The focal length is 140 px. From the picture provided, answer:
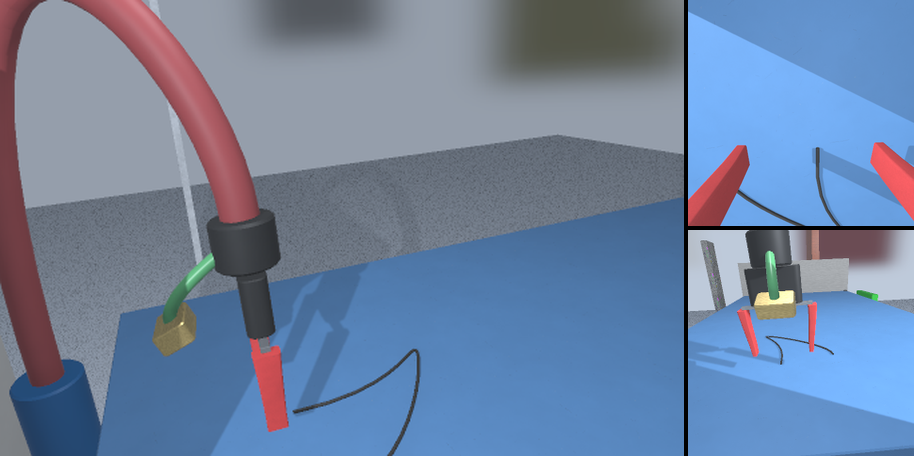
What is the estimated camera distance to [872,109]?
0.150 meters

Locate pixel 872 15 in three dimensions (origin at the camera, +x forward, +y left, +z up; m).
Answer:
(0.117, -0.060, 0.081)

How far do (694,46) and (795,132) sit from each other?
0.129 meters

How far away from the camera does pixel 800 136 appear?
165mm

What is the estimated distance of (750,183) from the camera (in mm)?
196

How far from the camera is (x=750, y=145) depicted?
17.1cm

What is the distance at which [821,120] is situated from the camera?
0.511 ft

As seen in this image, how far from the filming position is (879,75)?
13.6 centimetres

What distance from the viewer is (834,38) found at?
125mm

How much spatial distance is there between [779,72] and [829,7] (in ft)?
0.224

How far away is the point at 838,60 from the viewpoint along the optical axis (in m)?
0.132

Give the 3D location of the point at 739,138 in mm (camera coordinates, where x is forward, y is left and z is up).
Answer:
(167, 73, -30)

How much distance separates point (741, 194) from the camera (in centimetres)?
20.0

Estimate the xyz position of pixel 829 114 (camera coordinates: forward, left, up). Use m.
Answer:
(0.153, -0.031, -0.002)

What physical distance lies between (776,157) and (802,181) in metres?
0.053

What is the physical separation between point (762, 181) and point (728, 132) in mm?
84

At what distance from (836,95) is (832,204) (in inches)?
6.57
